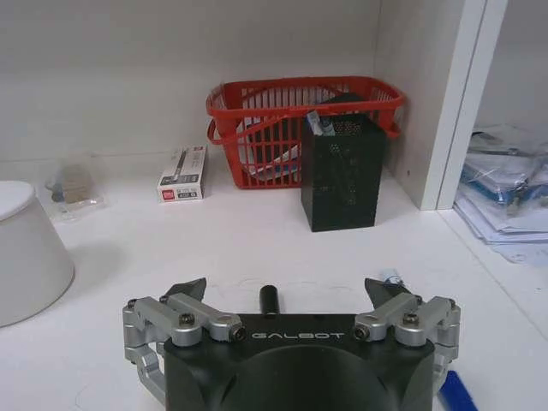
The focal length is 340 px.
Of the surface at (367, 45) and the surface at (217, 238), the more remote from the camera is the surface at (367, 45).
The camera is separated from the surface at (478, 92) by 33 cm.
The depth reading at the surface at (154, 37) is 51 cm.
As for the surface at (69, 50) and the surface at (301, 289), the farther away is the surface at (69, 50).
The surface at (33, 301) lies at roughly 28 cm from the camera.
